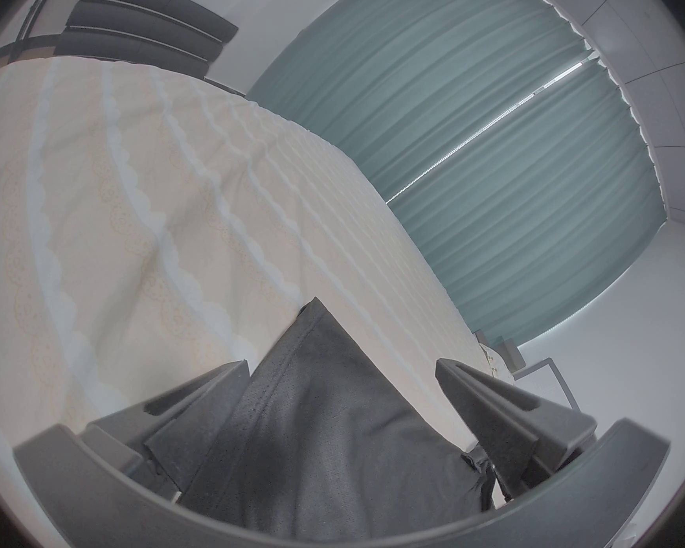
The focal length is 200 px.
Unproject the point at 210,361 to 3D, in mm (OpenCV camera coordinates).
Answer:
(-78, 53, 103)

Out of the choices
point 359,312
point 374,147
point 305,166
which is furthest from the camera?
point 374,147

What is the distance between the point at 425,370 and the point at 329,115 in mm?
1693

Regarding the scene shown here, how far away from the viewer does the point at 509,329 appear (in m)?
1.478

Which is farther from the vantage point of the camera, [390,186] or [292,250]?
[390,186]

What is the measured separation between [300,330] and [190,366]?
0.274 feet

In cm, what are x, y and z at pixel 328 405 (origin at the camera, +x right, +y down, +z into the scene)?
(-1.1, 10.0, 14.0)

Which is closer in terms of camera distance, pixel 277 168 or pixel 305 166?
pixel 277 168

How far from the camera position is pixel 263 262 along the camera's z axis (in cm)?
17.9

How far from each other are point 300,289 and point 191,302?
0.341 feet

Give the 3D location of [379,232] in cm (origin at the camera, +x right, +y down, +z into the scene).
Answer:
(11.2, -12.5, 60.0)

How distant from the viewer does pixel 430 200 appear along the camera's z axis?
1.300m

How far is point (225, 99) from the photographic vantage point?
26.8 cm

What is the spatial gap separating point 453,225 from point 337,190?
1.140 m

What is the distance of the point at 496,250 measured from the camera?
127.2cm

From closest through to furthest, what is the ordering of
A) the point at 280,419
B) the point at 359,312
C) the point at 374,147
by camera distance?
the point at 280,419, the point at 359,312, the point at 374,147

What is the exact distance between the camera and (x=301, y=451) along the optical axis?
0.104m

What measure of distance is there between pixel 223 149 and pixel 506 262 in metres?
1.746

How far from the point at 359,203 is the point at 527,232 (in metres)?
1.398

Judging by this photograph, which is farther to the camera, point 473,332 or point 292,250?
point 473,332

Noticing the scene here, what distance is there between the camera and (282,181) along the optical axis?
290mm

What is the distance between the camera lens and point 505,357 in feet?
4.486

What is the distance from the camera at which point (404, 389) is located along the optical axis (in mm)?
244
